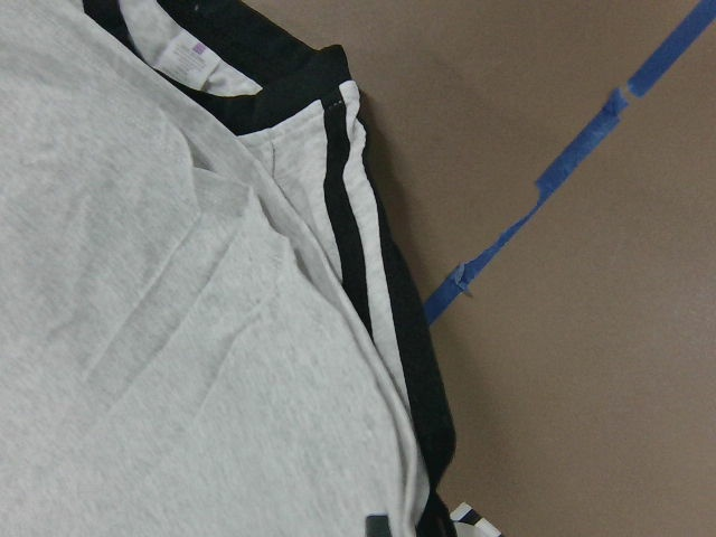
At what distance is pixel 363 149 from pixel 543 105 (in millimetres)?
89

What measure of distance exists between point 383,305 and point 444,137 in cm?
9.1

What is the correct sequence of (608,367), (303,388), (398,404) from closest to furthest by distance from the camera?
1. (398,404)
2. (303,388)
3. (608,367)

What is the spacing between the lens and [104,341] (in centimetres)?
26.6

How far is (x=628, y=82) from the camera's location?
0.24 metres

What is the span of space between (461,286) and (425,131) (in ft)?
0.26

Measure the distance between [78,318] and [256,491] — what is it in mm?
129

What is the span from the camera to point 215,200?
25.8 centimetres

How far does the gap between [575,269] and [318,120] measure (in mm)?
145

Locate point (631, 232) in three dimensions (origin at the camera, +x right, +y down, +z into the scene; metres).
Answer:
(0.130, -0.017, 0.247)

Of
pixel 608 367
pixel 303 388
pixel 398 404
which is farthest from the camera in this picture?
pixel 608 367

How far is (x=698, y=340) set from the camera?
0.811 feet

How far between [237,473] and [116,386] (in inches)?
3.12

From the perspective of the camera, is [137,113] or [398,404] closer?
[398,404]

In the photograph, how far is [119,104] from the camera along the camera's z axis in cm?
27.3

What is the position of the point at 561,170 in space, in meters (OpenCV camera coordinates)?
(0.097, -0.046, 0.249)

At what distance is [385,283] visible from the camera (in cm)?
23.0

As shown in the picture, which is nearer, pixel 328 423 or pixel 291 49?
pixel 328 423

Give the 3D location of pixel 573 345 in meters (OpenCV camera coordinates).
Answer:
(0.105, 0.039, 0.255)

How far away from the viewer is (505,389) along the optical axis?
26.1 centimetres

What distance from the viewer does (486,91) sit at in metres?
0.25

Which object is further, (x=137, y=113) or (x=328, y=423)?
(x=137, y=113)

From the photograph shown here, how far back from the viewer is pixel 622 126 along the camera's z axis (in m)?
0.24
